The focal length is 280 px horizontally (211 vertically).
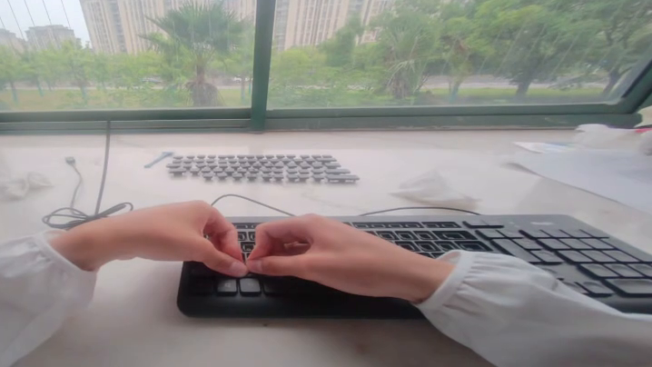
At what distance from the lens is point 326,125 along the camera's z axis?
842 mm

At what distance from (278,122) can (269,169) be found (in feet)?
1.06

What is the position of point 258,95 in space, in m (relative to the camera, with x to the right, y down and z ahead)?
(-0.164, -0.294, 0.714)

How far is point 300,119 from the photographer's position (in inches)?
31.59

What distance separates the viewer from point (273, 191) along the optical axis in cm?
43.9

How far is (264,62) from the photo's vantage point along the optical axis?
66.6cm

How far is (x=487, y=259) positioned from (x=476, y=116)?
86.1 cm

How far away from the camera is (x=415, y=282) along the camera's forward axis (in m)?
0.21

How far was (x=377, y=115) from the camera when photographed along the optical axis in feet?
2.92

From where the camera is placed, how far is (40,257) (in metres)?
0.12

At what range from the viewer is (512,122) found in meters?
1.03

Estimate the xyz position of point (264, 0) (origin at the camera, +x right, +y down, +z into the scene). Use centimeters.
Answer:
(-12.5, -50.7, 60.6)

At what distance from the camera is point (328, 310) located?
0.754 ft

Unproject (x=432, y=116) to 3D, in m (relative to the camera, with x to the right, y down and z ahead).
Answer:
(0.264, -0.238, 0.951)
